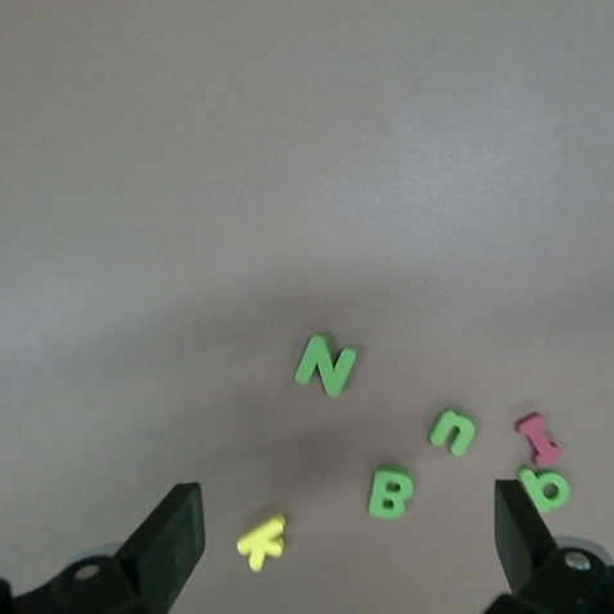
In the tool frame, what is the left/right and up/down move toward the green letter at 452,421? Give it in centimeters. 5.5 centimeters right; 2.7 centimeters down
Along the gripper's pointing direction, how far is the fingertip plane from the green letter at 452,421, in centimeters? 14.1 centimeters
